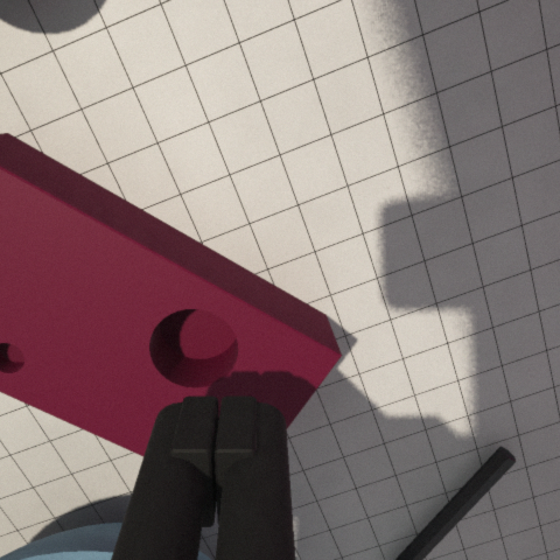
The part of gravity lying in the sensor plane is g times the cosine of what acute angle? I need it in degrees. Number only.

70

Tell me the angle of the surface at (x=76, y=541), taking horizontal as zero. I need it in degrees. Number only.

64

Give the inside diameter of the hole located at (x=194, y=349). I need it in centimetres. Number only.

2.6

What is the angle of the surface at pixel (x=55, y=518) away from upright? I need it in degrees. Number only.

90

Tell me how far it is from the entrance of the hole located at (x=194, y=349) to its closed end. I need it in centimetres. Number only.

1.7

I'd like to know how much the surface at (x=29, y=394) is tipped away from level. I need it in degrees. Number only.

0

